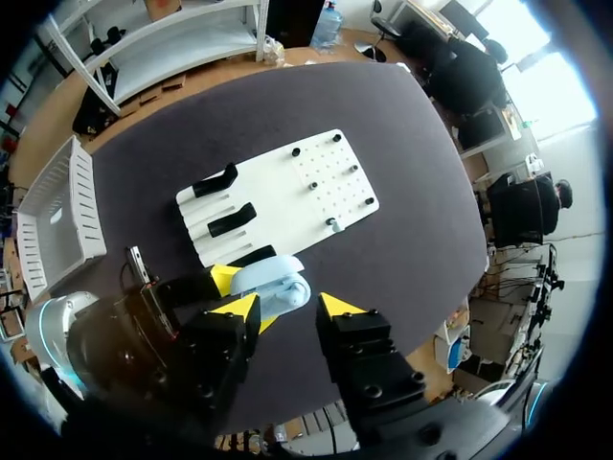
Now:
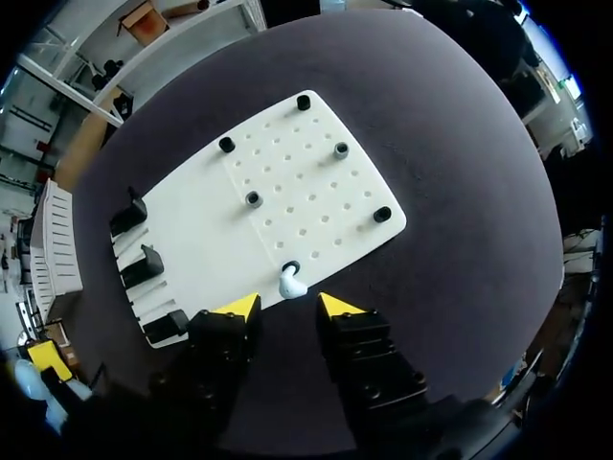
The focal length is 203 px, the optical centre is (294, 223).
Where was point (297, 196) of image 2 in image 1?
[332, 187]
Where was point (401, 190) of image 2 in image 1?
[378, 191]
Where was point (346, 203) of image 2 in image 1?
[353, 194]
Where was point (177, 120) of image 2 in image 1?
[246, 121]
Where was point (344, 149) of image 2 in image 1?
[356, 167]
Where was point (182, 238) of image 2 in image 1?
[263, 202]
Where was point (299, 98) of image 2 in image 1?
[335, 135]
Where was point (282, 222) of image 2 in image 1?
[324, 199]
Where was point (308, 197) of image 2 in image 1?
[337, 188]
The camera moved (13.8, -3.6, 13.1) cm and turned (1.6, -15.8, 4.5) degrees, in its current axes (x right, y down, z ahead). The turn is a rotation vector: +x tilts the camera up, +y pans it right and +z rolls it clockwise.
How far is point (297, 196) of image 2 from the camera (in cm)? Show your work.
Match in image 1: (332, 187)
Lens distortion: small
Corrected for the turn = (332, 187) rotated by (-1.6, 15.8, -4.5) degrees = (391, 184)
Shift in x = 391 - 297 = 94 px
Pixels from centre = 391 - 294 = 97 px
Depth = (focal length * move right - pixels from centre * move ahead) / shift = (203 * 13.8 - 97 * 13.1) / 94 = (2801.4 - 1270.7) / 94 = 1530.7 / 94 = 16.3 cm
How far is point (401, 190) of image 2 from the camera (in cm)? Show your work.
Match in image 1: (378, 191)
Lens distortion: too large to triangulate
Depth: about 15.8 cm
